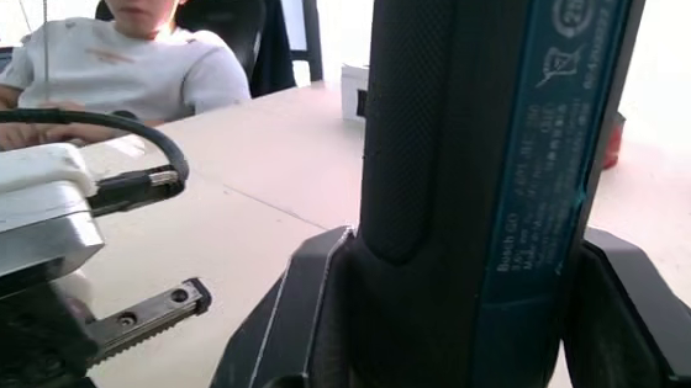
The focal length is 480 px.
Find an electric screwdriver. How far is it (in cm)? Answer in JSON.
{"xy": [506, 22], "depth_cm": 5.7}
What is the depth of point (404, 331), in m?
0.075
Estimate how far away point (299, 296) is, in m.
0.069
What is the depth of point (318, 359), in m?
0.062
